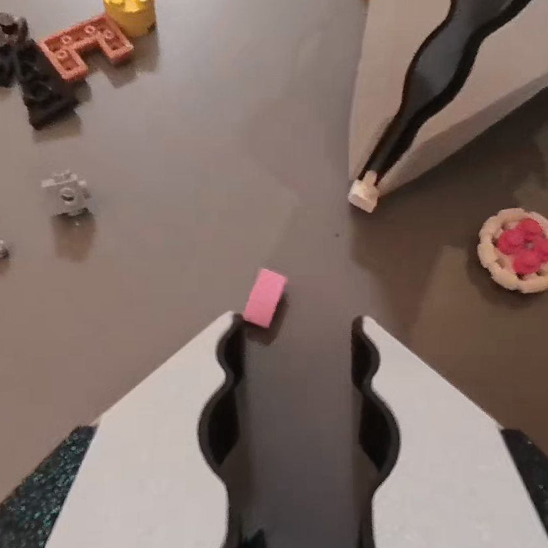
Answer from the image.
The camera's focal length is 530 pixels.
Find the distance between point (53, 110) and the camera. ~174 mm
Find the distance between point (428, 371) and the camera. ~106 mm
Find the distance between point (457, 399) and the camera. ~97 mm
Find the distance between point (399, 533) and the camera. ~68 mm
